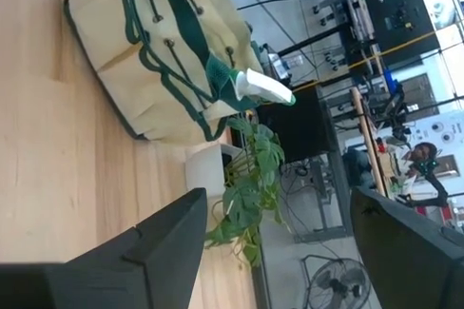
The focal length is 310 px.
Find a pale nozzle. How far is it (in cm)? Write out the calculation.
Location: (260, 86)
Edge pixels: (263, 100), (266, 76)
Apparent size = sqrt((266 - 263)^2 + (100 - 76)^2) = 24 px
True size ≈ 2.4 cm
Depth = focal length * true size / apparent size = 310 * 2.4 / 24 = 31.0 cm
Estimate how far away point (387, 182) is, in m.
2.299
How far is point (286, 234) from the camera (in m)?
2.634
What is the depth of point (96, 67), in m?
0.317
